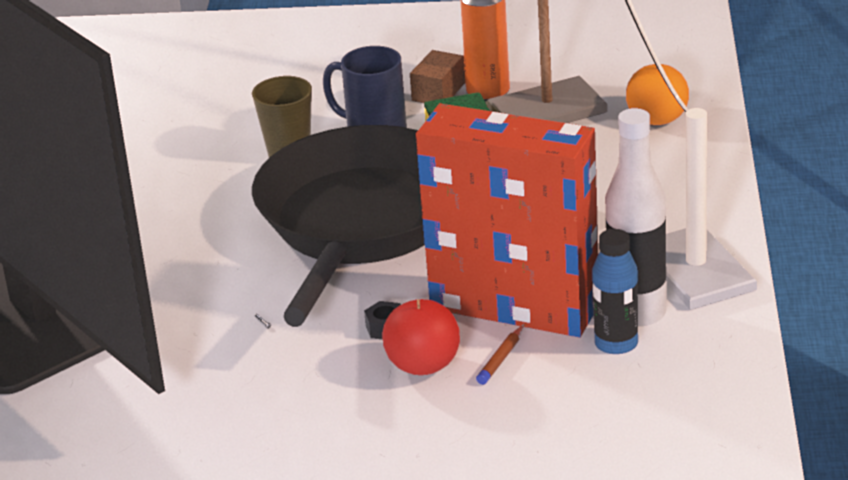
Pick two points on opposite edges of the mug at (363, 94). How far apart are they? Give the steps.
Actual span ≈ 9.3 cm
Edges: (360, 47), (366, 124)
Span in the image = √((366 − 360)² + (124 − 47)²) = 77 px
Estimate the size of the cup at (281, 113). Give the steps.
Actual span ≈ 6.2 cm
Edges: (259, 120), (311, 106)
Span in the image = √((311 − 259)² + (120 − 106)²) = 54 px
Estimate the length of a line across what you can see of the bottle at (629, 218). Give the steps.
Actual span ≈ 5.8 cm
Edges: (606, 218), (665, 218)
Span in the image = 665 − 606 = 59 px
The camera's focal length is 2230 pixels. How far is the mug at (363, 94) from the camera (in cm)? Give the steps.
Depth = focal length × actual span ÷ span in the image = 2230 × 9.3 ÷ 77 = 269.3 cm
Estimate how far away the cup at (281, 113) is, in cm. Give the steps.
Depth = focal length × actual span ÷ span in the image = 2230 × 6.2 ÷ 54 = 256.0 cm
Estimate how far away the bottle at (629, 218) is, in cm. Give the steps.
Depth = focal length × actual span ÷ span in the image = 2230 × 5.8 ÷ 59 = 219.2 cm
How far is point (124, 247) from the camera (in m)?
2.030
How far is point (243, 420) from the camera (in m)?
2.183
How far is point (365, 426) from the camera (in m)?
2.162
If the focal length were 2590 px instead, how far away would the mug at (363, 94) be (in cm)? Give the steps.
Depth = focal length × actual span ÷ span in the image = 2590 × 9.3 ÷ 77 = 312.8 cm
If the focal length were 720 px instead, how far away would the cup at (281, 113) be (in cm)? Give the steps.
Depth = focal length × actual span ÷ span in the image = 720 × 6.2 ÷ 54 = 82.7 cm
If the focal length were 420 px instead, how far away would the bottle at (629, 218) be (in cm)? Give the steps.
Depth = focal length × actual span ÷ span in the image = 420 × 5.8 ÷ 59 = 41.3 cm
